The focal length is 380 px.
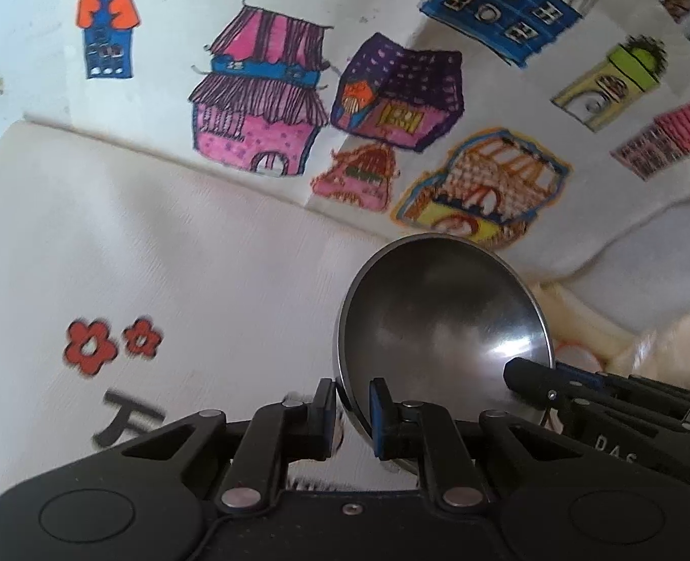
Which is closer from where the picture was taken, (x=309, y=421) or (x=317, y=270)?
(x=309, y=421)

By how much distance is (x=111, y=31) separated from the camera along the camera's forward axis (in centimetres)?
14.2

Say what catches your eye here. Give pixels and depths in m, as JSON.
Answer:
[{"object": "steel bowl", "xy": [442, 318], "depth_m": 0.182}]

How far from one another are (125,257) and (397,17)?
187 millimetres

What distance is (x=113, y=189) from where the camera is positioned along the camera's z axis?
0.202m

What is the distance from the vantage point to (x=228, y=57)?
161 millimetres

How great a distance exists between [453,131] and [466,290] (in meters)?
0.084

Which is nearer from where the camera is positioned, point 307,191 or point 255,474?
point 255,474

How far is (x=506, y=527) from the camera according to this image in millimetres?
46

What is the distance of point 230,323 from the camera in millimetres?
201

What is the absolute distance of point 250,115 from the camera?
194mm

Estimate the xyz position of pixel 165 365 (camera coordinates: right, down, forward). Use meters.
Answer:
(-0.094, 0.043, 0.178)

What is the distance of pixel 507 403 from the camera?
0.172m

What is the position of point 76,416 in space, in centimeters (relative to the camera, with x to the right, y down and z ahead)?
(-13.7, 6.7, 14.8)

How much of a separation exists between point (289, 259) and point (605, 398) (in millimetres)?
186

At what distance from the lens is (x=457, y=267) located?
0.612ft

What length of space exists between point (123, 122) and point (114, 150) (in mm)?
21

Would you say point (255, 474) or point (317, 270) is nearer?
point (255, 474)
